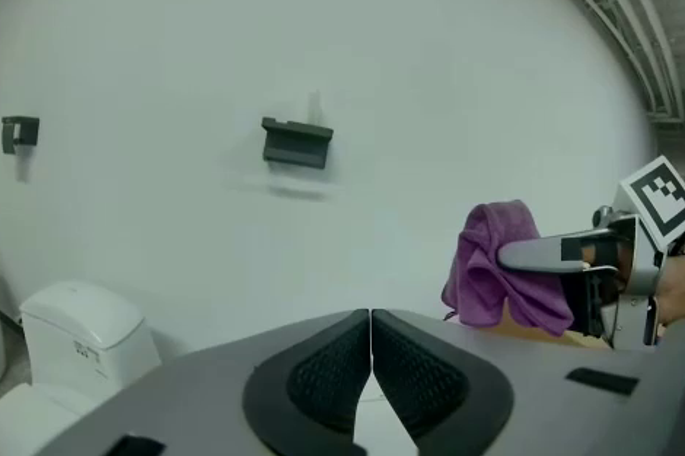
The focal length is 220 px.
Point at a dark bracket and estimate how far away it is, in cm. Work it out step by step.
Location: (295, 142)
Edges: (291, 166), (298, 122)
Apparent span = √((298 − 291)² + (166 − 122)²) = 45 px
Real span ≈ 9.5 cm
Depth = focal length × real span ÷ apparent span = 220 × 9.5 ÷ 45 = 46.4 cm
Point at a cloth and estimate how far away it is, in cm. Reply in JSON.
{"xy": [491, 267], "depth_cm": 18.5}
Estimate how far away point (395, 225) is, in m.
0.63
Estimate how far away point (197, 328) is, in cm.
51.0
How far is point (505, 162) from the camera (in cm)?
72.0
